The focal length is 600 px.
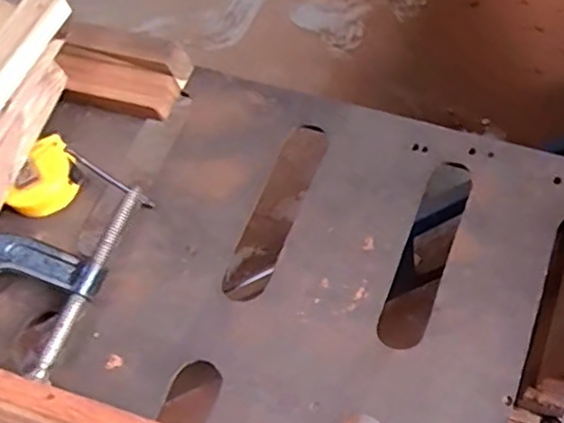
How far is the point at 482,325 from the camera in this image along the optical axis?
18.91 inches

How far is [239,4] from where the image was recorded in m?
1.805

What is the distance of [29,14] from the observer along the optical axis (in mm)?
612

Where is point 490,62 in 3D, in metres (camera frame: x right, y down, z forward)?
(0.565, -0.405, 1.570)

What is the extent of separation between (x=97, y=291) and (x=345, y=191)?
232 mm

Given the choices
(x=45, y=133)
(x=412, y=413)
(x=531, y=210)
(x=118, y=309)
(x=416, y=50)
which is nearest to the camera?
(x=412, y=413)

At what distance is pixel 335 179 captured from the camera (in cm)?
56.8

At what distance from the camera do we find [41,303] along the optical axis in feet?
1.938

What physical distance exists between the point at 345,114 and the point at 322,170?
70 millimetres

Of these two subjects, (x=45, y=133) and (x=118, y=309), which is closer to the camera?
(x=118, y=309)

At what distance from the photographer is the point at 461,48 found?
160.0 centimetres

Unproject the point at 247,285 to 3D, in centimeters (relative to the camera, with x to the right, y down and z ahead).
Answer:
(-2.7, 6.6, 54.4)

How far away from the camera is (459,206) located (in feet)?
1.752

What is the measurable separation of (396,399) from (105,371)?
0.804 feet

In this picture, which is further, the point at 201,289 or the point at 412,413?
the point at 201,289

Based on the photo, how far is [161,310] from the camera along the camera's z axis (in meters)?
0.554

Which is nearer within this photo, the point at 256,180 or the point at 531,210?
the point at 531,210

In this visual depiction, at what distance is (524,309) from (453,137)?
0.610ft

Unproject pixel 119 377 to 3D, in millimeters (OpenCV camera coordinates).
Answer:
(-130, 140, 532)

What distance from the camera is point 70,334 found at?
0.553 meters

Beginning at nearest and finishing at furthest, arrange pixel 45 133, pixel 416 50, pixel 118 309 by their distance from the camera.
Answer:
pixel 118 309 < pixel 45 133 < pixel 416 50

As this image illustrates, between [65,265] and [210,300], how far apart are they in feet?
0.398

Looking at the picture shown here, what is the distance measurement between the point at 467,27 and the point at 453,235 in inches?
50.28
